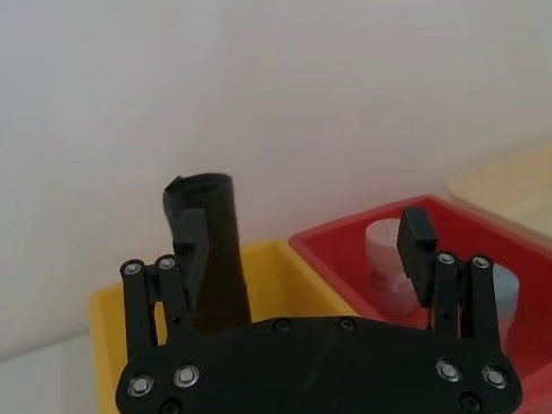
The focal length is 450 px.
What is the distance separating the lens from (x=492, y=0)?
490 mm

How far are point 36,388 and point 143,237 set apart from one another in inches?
6.01

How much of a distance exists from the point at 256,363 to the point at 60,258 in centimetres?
35.0

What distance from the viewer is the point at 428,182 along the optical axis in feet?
1.836

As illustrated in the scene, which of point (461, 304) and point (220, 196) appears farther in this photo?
point (220, 196)

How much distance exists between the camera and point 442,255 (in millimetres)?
151

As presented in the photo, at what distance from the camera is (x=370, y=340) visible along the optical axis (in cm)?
11.4

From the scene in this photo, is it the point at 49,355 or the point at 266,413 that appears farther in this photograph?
the point at 49,355

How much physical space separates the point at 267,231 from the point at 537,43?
1.370 feet

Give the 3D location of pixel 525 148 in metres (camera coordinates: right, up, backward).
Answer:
(0.347, 0.082, -0.605)

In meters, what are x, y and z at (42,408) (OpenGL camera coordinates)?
(-0.187, -0.162, -0.370)

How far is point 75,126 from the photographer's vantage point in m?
0.367

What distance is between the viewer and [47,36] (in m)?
0.339

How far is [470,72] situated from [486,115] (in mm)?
68

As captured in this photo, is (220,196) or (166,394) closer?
(166,394)

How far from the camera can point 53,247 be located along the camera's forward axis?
399mm

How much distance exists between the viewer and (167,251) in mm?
444
